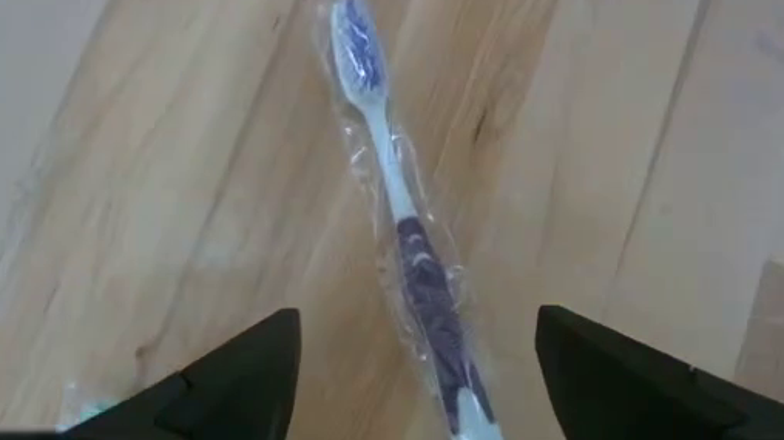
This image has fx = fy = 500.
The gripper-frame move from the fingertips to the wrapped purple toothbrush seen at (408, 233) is 0.1 inches to the left, 0.2 inches up and 1.7 inches forward.
